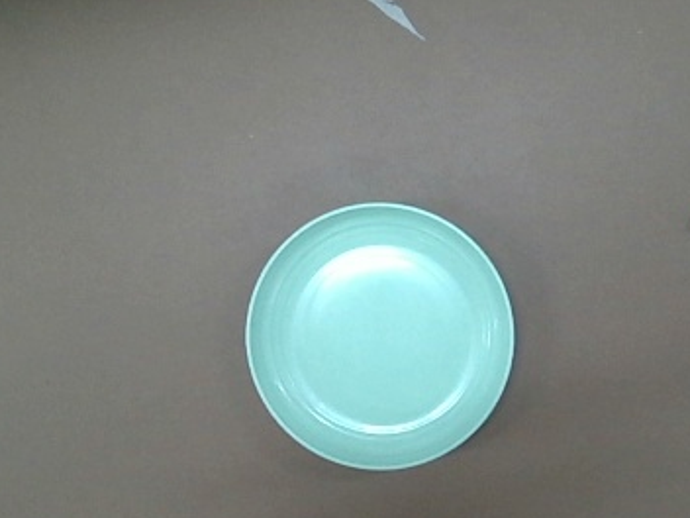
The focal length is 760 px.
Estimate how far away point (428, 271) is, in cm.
57.2
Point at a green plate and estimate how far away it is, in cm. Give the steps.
Location: (379, 316)
Opposite edges: (246, 337), (512, 337)
Apparent size = 512 - 246 = 266 px
Physical size ≈ 19.7 cm
Distance from the camera = focal length * physical size / apparent size = 760 * 19.7 / 266 = 56.3 cm
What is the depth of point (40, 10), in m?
0.587
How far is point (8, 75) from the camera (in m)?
0.590
